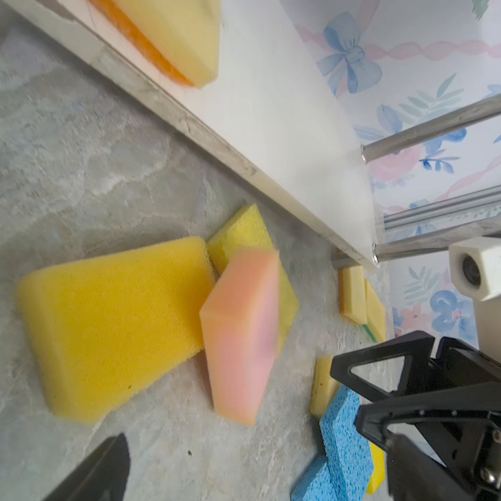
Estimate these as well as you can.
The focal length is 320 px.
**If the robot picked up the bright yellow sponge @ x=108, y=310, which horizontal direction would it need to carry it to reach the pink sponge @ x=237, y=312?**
right

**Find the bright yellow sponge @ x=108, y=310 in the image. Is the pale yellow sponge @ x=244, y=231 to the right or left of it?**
right

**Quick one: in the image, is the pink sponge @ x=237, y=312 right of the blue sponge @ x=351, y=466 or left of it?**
left

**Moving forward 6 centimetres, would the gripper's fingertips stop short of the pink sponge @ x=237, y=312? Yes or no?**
yes

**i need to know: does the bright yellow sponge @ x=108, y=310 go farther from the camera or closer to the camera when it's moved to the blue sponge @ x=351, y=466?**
farther

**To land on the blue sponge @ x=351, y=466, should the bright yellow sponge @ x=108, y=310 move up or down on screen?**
down

